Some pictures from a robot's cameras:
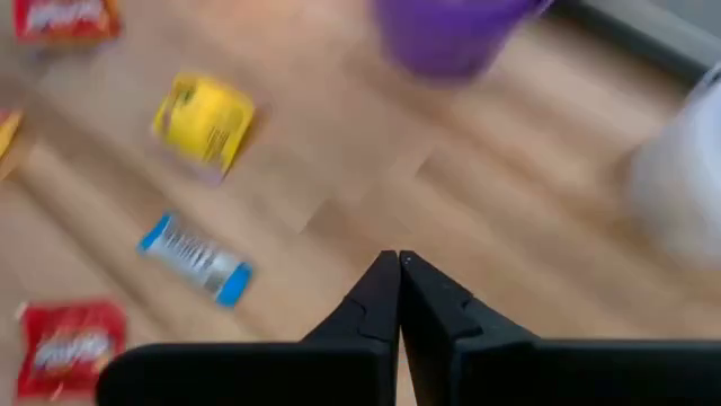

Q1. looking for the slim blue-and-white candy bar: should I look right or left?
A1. Left.

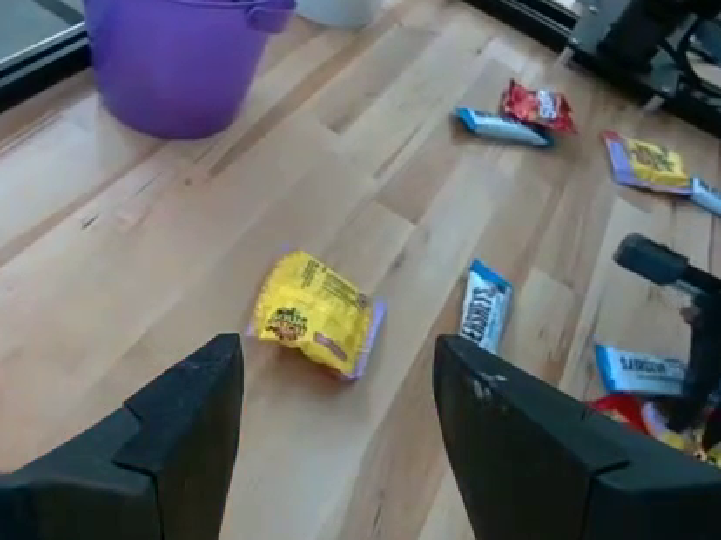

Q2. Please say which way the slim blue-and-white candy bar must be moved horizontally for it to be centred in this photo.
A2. Left.

